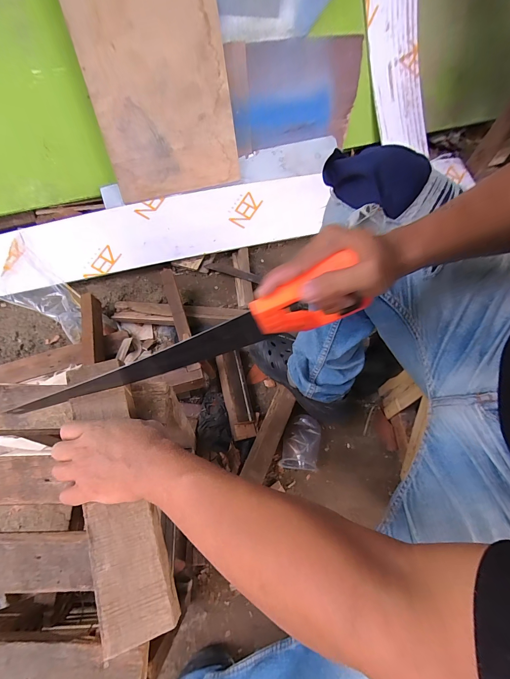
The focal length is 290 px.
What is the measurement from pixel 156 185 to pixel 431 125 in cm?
117.3

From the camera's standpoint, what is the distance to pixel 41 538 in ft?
0.924

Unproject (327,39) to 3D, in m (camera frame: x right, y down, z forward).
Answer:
(0.225, -0.973, 1.138)

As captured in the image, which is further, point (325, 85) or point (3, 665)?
point (325, 85)

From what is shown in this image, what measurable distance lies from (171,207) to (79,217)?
11.51 inches

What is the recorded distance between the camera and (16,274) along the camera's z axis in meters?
0.867

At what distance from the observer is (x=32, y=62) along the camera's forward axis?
0.788 m

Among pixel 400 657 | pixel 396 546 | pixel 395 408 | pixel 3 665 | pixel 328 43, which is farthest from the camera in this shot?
pixel 328 43

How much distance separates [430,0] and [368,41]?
22.8 centimetres

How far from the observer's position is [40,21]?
2.287 ft

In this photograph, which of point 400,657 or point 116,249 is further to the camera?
point 116,249

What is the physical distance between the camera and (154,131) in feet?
3.040

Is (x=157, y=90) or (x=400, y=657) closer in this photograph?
(x=400, y=657)

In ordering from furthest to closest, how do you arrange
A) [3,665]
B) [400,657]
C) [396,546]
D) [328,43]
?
[328,43], [3,665], [396,546], [400,657]

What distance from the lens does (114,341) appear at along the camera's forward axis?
830mm

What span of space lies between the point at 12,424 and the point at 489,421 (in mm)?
570

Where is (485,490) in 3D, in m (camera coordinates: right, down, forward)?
(0.248, 0.168, 0.317)

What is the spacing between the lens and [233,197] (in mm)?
1069

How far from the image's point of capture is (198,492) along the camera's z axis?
0.671ft

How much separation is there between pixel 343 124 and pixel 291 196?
0.396 metres

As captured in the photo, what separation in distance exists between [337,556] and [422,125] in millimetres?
1657

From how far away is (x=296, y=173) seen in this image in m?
1.144

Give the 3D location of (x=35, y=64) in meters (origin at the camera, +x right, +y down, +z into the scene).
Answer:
(-0.553, -0.670, 0.787)
